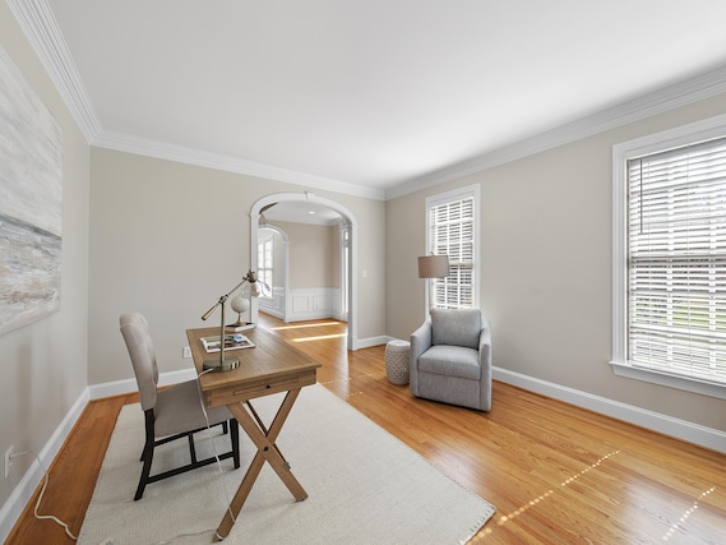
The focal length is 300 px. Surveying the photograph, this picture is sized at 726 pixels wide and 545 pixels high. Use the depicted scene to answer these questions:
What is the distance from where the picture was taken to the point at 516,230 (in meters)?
3.48

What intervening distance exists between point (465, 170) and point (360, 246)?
1940 millimetres

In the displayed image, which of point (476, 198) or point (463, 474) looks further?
point (476, 198)

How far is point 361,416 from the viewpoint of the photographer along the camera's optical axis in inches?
108

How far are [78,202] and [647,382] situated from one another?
5.10 metres

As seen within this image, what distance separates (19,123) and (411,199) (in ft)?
13.9

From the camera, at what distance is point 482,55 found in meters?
2.04

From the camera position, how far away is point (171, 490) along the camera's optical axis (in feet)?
5.76

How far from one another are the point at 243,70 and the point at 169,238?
206 cm

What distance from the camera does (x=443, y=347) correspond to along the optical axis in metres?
3.34

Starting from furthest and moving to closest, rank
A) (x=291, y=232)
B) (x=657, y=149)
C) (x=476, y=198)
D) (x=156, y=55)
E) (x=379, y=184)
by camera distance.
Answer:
(x=291, y=232), (x=379, y=184), (x=476, y=198), (x=657, y=149), (x=156, y=55)

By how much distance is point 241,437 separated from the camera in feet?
7.70

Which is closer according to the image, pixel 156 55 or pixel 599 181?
pixel 156 55

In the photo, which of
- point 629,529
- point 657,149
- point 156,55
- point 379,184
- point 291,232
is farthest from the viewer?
point 291,232

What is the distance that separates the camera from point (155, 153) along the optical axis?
127 inches

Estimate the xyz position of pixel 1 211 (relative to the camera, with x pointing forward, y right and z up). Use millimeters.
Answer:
(1313, -1641, 277)

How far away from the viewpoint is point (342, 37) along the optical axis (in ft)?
6.10

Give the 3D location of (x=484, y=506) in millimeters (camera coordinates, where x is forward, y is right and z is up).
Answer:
(1709, 665, -1294)

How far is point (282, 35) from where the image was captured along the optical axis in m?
1.83

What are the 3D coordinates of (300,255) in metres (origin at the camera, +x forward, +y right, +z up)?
(7.97, -1.68, 0.44)

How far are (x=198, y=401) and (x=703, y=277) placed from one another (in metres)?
3.70

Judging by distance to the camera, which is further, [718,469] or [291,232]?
[291,232]

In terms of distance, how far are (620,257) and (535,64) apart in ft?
5.80
